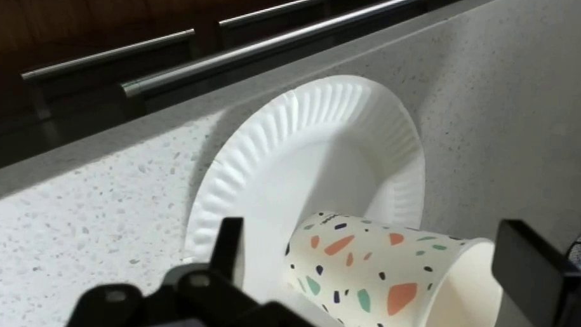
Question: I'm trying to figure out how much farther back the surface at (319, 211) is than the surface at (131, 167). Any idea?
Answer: 10.0 cm

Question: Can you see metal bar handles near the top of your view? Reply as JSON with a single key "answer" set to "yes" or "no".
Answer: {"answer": "yes"}

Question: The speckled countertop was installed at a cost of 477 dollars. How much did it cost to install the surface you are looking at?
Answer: 477 dollars

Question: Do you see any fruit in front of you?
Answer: No, no fruit.

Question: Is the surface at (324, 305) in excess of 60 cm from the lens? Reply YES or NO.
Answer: NO

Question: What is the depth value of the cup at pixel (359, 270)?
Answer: 25.4 cm

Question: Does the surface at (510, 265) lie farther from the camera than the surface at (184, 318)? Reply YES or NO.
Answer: YES

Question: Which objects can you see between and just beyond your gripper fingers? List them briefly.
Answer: white plate, patterned cup

